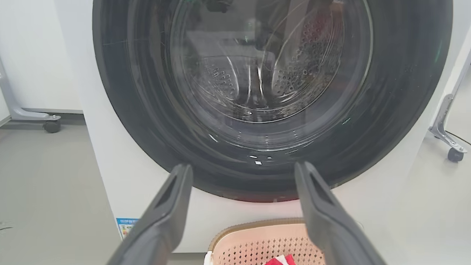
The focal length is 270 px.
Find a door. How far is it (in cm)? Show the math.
Location: (136, 69)
Opposite edges: (99, 68), (442, 68)
Size in pixels = 442 − 99 = 343 px
True size ≈ 44.8 cm
Distance = focal length × true size / size in pixels = 270 × 44.8 / 343 = 35.3 cm
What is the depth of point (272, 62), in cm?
41.1
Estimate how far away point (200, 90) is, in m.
0.412
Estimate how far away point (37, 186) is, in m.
0.734
